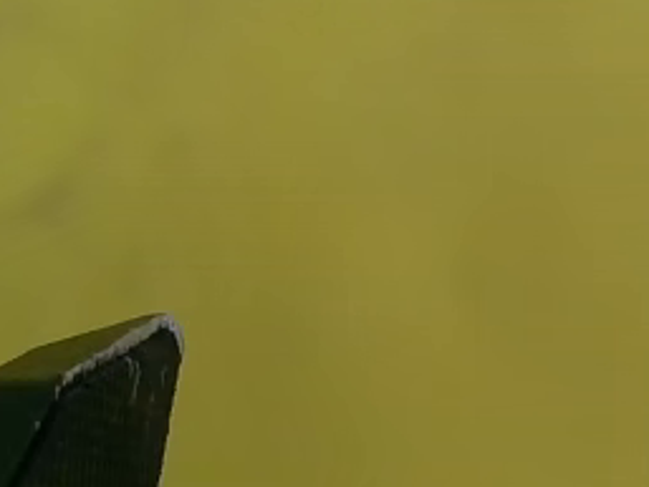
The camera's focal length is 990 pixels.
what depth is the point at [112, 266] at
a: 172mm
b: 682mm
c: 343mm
a: 172mm
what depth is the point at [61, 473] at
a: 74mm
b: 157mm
a: 74mm
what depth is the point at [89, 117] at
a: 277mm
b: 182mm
b: 182mm
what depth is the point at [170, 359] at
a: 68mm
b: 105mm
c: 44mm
b: 105mm
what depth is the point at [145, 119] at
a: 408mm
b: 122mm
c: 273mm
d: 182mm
d: 182mm
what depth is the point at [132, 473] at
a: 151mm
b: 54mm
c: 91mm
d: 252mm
c: 91mm
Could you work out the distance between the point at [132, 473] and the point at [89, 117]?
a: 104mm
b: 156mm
a: 104mm
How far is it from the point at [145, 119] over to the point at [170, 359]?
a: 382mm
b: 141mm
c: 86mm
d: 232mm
c: 86mm
